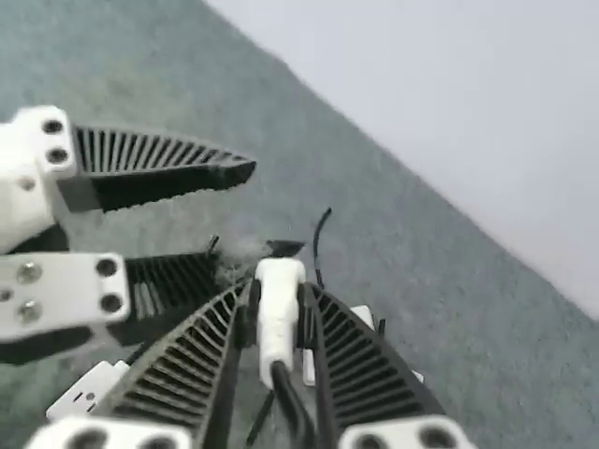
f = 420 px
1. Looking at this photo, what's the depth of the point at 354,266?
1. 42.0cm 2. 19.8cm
1
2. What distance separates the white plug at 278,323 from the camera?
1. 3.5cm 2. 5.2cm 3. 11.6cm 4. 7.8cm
3
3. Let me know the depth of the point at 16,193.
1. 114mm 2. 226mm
1
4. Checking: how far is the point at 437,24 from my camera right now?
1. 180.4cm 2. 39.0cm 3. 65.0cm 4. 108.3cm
2
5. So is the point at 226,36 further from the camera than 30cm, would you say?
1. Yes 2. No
1
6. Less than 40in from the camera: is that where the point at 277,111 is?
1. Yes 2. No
1
